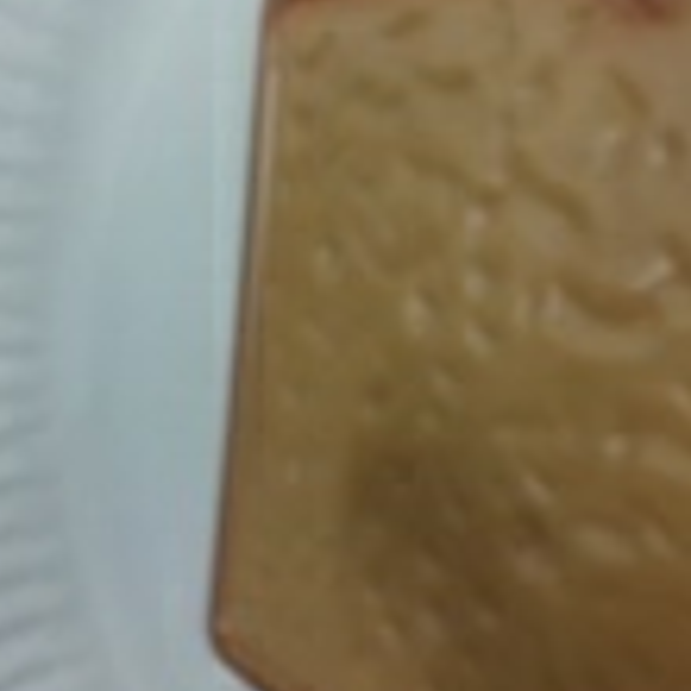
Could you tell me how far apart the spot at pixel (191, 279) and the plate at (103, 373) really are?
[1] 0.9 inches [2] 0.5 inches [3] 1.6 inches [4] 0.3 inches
1

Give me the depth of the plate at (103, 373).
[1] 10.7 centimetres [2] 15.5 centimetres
2

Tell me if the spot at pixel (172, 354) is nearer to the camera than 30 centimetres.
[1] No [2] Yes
2

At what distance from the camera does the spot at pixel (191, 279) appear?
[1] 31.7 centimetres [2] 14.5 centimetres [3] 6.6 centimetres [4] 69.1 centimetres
2

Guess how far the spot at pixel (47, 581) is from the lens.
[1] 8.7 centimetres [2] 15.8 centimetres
2

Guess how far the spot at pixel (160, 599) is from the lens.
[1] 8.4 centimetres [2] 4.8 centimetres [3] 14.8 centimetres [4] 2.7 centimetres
3

